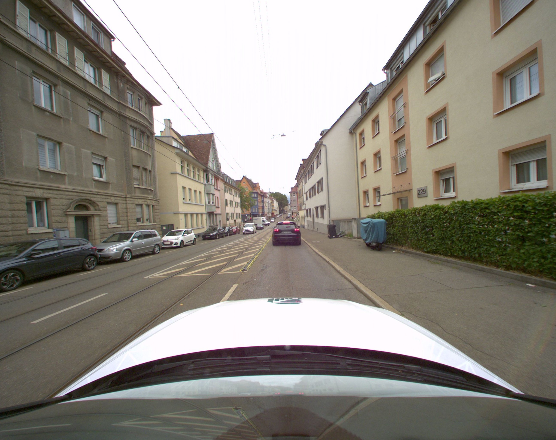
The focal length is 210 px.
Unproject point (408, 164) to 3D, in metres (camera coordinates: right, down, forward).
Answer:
(7.26, -3.07, 11.95)

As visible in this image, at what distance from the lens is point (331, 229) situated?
16314 millimetres

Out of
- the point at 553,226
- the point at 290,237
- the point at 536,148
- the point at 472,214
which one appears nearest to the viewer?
the point at 553,226

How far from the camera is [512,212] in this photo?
4.23 meters

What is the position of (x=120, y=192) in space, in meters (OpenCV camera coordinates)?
(-12.49, -1.98, 16.05)

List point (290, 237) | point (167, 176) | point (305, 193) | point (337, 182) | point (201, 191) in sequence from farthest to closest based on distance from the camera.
point (305, 193), point (201, 191), point (167, 176), point (337, 182), point (290, 237)

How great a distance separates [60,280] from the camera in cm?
722

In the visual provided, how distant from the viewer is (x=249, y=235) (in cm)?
2956

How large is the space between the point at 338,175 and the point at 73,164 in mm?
19875

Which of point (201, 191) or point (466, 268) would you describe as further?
point (201, 191)

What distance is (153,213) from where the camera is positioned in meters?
19.8

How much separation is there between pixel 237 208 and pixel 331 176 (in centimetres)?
3937

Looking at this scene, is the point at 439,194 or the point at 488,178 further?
the point at 439,194

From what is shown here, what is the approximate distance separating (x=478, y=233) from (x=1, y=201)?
17486mm

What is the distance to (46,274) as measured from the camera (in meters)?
7.08

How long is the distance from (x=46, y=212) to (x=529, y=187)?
20869mm

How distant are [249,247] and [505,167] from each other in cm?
1255

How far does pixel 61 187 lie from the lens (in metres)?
11.7

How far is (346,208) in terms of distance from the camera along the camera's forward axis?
67.7ft

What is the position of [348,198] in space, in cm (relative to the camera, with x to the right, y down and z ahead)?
(663, -193, 2055)

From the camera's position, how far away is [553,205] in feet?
12.2

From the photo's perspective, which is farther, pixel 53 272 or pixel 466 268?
pixel 53 272

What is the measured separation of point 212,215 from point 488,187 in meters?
35.0
